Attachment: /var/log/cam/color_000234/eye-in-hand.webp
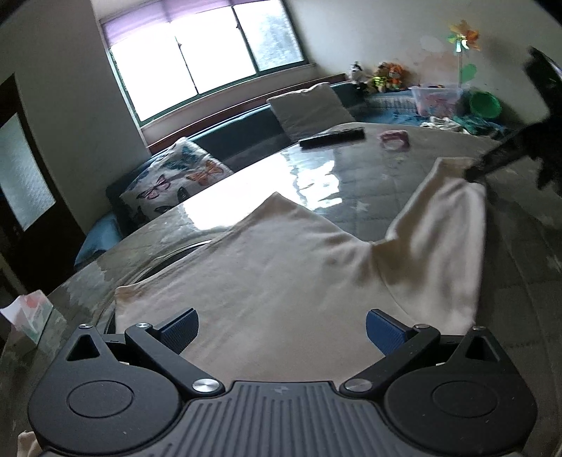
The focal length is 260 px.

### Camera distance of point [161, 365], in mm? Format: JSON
{"answer_mm": 68}

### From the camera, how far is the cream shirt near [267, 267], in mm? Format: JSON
{"answer_mm": 270}

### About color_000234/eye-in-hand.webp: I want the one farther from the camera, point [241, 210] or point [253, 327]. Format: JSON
{"answer": "point [241, 210]"}

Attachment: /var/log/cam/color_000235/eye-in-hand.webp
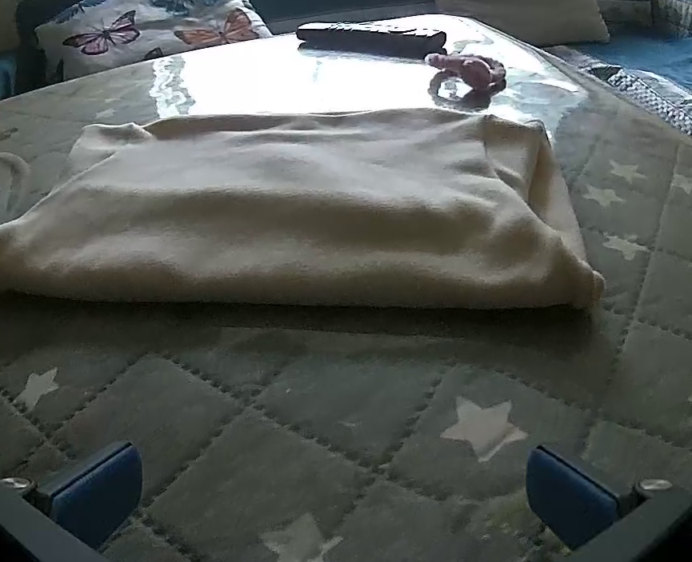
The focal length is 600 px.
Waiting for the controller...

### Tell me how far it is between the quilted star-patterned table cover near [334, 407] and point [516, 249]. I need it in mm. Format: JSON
{"answer_mm": 93}

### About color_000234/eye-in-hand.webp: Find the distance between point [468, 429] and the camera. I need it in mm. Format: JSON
{"answer_mm": 36}

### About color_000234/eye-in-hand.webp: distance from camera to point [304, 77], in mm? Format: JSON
{"answer_mm": 2512}

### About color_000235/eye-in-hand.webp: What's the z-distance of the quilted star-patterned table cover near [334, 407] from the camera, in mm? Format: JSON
{"answer_mm": 192}

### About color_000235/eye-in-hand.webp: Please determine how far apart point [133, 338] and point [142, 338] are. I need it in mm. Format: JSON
{"answer_mm": 4}

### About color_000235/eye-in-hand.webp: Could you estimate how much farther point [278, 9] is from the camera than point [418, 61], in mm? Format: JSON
{"answer_mm": 1240}

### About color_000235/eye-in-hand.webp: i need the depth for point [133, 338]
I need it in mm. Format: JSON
{"answer_mm": 228}

